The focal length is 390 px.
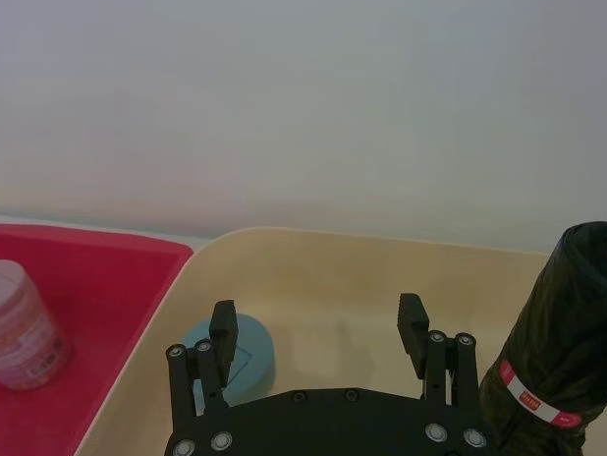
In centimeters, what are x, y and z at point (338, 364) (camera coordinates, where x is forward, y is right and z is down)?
(27.9, 2.5, 9.9)

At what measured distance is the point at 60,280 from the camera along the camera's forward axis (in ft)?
0.983

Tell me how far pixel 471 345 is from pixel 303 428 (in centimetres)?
8.0

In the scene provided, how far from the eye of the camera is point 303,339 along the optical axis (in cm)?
29.4

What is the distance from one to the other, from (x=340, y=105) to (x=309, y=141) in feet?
0.130

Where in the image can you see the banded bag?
(563, 334)

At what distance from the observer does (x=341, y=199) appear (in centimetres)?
35.1

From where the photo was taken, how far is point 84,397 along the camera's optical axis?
259 mm

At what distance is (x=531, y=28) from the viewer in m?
0.239

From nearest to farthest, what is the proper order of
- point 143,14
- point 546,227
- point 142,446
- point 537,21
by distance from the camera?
1. point 142,446
2. point 537,21
3. point 143,14
4. point 546,227

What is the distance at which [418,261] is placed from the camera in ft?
0.902

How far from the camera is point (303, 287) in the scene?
30.3 centimetres

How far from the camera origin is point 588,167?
0.288m

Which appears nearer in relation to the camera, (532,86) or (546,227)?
(532,86)

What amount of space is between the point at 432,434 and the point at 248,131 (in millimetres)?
270

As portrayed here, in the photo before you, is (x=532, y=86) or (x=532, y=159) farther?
(x=532, y=159)

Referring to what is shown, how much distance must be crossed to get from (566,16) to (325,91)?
0.157 m

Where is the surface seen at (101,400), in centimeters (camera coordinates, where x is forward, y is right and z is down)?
(18.7, -9.8, 8.4)
